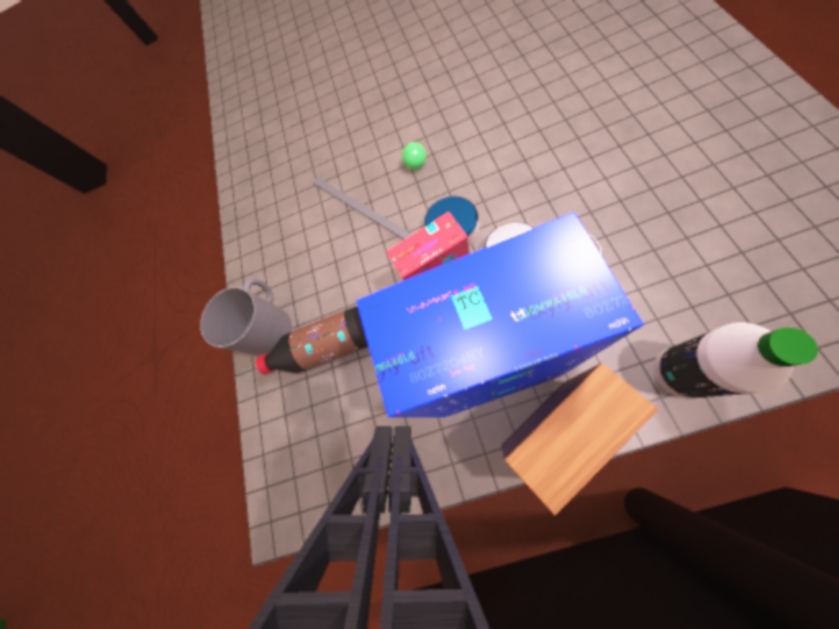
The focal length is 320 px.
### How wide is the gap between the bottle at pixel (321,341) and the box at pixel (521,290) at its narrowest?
0.081 m

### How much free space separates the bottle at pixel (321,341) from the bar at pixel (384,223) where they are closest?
0.139 m

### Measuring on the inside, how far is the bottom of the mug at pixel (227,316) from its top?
0.086 m

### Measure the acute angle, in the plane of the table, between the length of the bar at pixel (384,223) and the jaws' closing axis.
39 deg

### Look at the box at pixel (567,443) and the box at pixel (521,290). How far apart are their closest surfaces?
0.008 m

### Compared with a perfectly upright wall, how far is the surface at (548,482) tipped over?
90 deg

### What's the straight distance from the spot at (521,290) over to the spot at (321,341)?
0.321 m

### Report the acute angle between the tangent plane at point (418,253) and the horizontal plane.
1 deg

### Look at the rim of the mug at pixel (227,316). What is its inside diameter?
0.087 m

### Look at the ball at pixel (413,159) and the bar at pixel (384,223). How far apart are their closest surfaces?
0.098 m

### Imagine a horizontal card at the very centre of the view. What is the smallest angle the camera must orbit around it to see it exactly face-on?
22 deg

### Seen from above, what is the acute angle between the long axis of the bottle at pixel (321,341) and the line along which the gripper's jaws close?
17 deg

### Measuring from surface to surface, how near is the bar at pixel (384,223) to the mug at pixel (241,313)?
0.203 m

